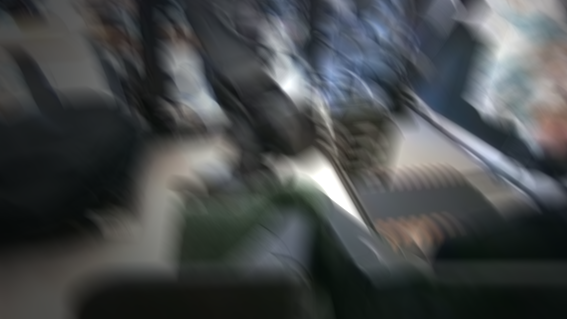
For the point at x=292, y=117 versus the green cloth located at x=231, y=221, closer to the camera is the green cloth located at x=231, y=221.
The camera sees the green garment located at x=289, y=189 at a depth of 101 mm.
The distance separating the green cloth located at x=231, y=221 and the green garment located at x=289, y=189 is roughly 24 mm.
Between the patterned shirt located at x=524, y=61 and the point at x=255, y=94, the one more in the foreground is the point at x=255, y=94.
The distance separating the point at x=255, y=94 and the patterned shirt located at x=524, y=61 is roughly 2210 mm.
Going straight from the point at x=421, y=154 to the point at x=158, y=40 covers 2287 mm.
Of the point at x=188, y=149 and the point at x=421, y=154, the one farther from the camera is the point at x=421, y=154.
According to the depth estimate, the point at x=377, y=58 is 3743 mm from the camera.
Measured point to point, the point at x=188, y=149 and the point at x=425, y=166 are 2025 mm apart.
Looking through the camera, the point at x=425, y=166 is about 2198 mm away.
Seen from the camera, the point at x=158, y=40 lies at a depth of 515 mm.
